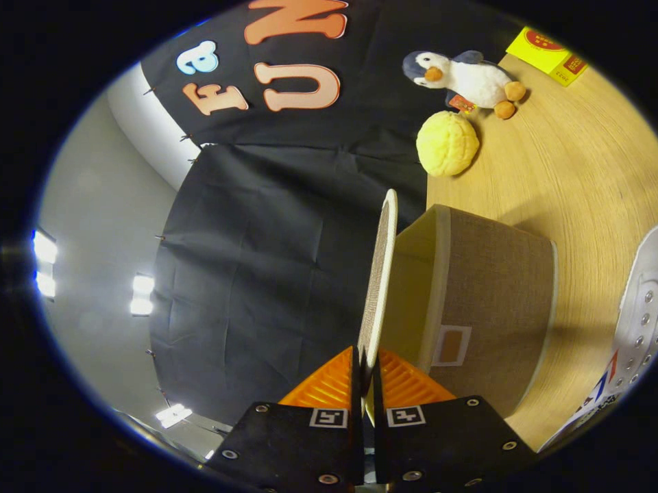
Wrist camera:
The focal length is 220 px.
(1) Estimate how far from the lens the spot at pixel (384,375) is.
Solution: About 9.4 centimeters
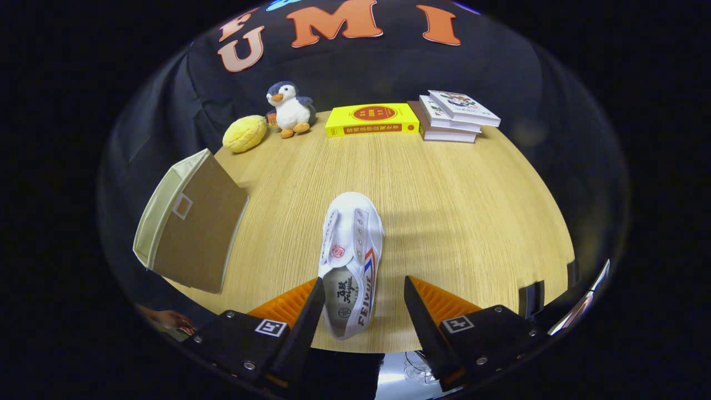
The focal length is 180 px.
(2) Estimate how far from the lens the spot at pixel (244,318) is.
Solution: About 6.4 centimeters
